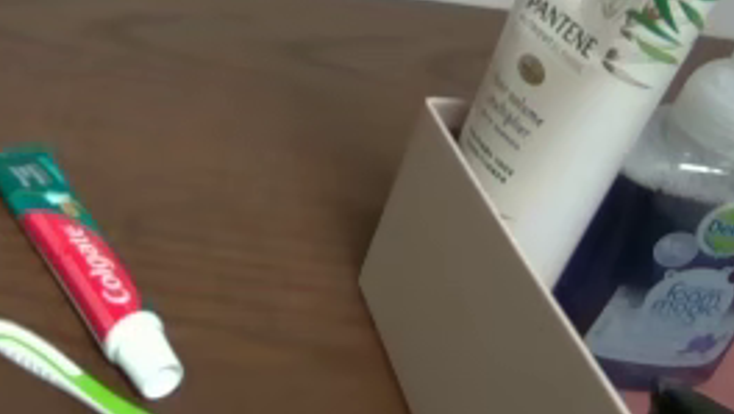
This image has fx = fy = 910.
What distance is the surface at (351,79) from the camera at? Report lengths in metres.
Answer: 0.534 metres.
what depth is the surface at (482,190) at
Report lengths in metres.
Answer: 0.292 metres.
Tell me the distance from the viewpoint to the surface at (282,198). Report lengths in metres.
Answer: About 0.421 metres.
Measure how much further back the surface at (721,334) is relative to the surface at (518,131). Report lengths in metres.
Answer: Something like 0.077 metres.
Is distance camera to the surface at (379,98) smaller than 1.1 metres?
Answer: Yes.
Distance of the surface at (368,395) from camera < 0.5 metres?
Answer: Yes.
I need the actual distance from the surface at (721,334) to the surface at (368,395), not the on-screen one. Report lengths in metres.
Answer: Around 0.134 metres.
